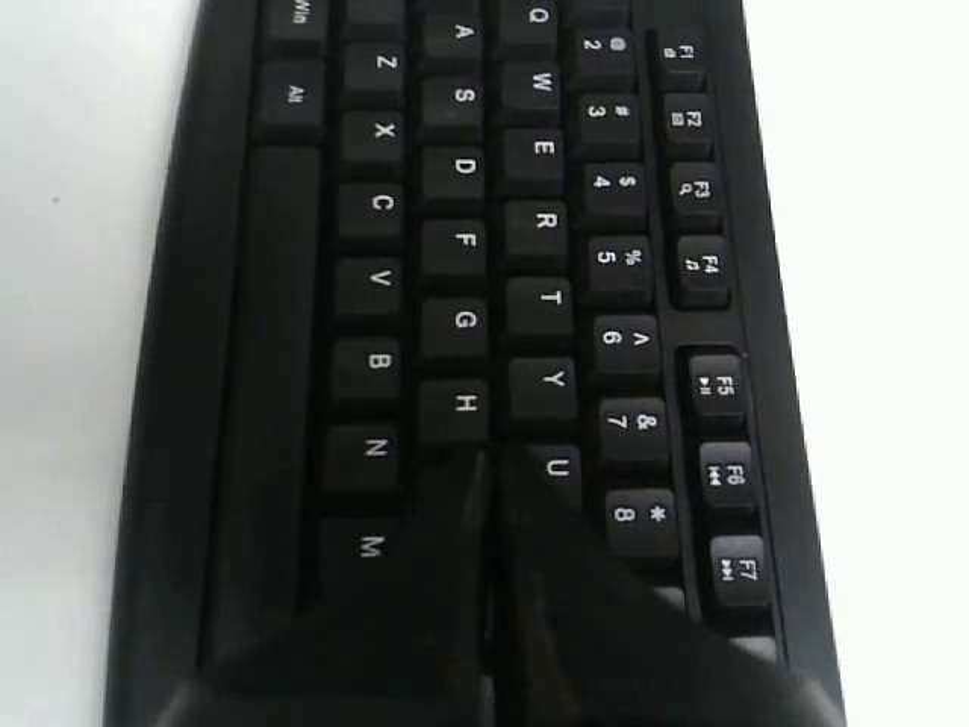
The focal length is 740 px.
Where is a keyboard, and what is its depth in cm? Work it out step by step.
Location: (462, 223)
Edge pixels: (141, 363), (785, 341)
Size in the image = √((785 - 141)² + (363 - 341)²) = 644 px
True size ≈ 14.5 cm
Depth = focal length · true size / size in the image = 740 · 14.5 / 644 = 16.7 cm
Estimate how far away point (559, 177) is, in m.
0.177
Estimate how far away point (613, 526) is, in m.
0.153
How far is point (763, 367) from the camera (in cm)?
16.8
